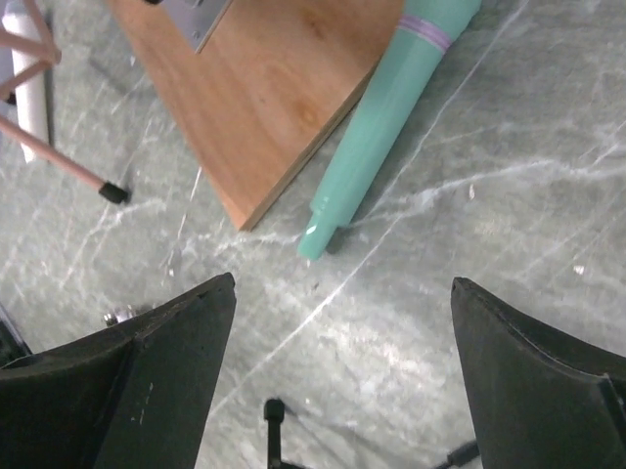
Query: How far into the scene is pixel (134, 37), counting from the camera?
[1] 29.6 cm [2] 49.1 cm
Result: [2] 49.1 cm
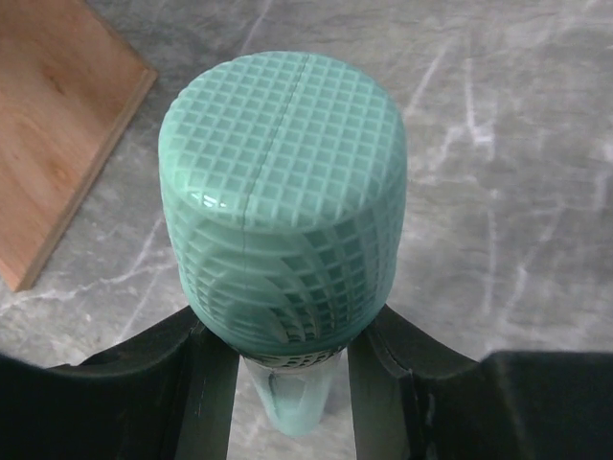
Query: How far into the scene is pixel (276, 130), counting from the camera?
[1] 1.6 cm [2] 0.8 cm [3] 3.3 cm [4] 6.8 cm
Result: [4] 6.8 cm
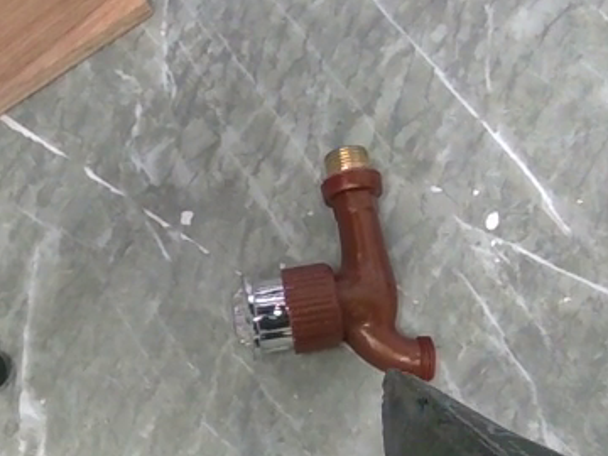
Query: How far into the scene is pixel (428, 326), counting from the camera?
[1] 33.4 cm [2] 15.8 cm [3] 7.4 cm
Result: [1] 33.4 cm
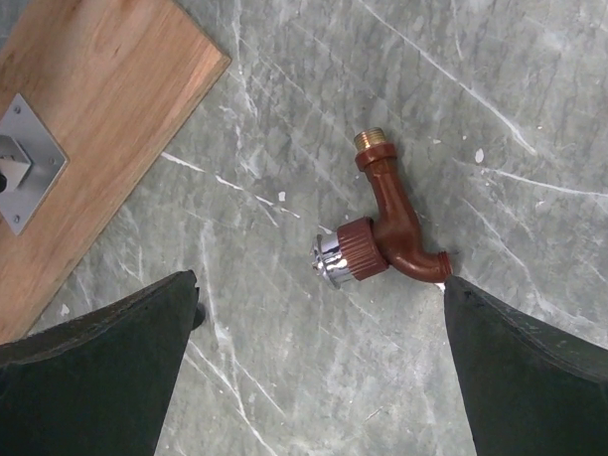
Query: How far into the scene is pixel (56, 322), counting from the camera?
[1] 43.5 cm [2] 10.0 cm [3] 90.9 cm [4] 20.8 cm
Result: [1] 43.5 cm
